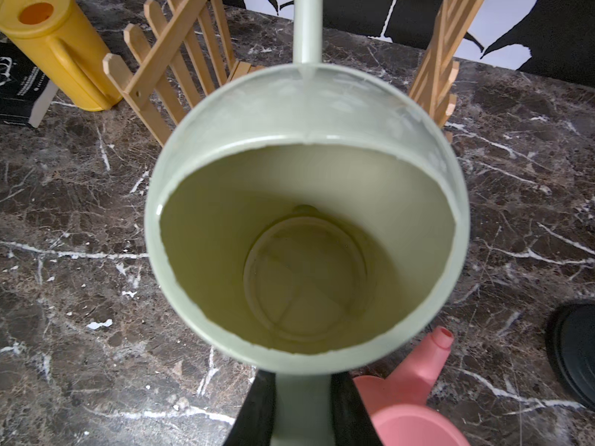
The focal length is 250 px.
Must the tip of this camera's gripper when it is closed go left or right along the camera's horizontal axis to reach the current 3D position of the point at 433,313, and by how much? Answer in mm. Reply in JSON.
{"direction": "right", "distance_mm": 37}

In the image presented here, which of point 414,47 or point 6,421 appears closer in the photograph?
point 6,421

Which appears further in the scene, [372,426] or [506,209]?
[506,209]

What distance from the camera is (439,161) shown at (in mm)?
80

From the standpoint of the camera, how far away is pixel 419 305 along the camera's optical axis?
0.233 ft

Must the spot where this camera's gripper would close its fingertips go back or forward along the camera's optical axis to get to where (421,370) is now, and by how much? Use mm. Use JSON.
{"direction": "forward", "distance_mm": 111}

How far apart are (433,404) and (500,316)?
0.132m

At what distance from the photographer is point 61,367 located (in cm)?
29.0

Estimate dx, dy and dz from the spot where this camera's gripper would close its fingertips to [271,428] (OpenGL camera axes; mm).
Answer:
(-9, -4, 20)

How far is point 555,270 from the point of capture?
32.3 cm

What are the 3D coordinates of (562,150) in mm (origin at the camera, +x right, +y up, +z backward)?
(411, 105, -386)

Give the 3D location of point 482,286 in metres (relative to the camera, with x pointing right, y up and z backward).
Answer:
(0.238, -0.076, -0.316)

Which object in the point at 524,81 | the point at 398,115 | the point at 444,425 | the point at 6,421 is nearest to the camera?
the point at 398,115

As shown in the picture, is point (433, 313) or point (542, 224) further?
point (542, 224)

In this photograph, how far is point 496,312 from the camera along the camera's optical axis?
30.5 centimetres

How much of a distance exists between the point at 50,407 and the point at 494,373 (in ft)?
1.657

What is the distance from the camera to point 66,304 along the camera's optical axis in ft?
1.030

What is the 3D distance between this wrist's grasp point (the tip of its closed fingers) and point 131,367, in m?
0.295

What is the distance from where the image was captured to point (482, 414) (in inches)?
10.59

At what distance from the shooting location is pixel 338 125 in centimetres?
6.9

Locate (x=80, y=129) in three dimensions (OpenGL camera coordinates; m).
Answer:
(-0.347, 0.139, -0.407)

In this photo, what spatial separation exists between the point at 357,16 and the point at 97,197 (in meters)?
0.518

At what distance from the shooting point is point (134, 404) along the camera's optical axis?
276mm

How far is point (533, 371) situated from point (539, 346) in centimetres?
3.0

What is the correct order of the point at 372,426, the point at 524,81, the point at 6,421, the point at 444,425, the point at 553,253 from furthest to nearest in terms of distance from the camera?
the point at 524,81 > the point at 553,253 > the point at 6,421 > the point at 444,425 > the point at 372,426

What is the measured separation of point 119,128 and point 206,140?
0.435 meters

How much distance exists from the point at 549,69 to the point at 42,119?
856mm
